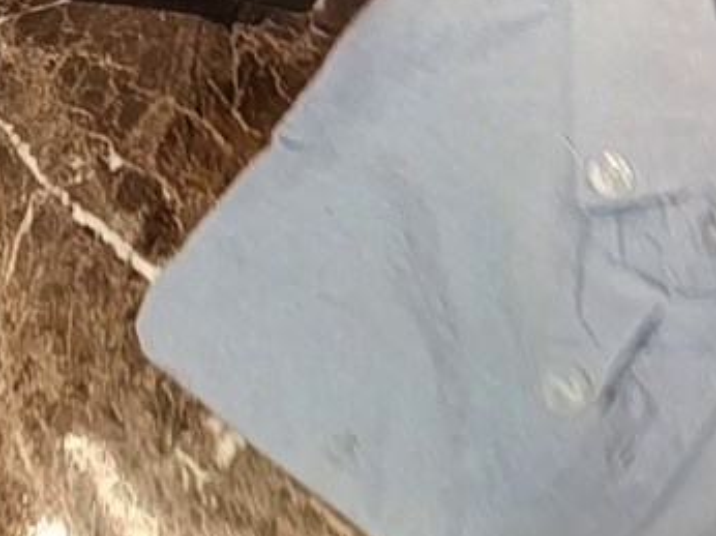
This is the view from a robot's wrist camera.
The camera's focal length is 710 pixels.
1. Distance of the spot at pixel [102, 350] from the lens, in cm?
The range from the camera to the spot at pixel [102, 350] is 24.5 centimetres.
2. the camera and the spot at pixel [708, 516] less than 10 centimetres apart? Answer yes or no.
no
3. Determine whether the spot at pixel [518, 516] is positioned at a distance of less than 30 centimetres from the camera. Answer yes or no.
yes
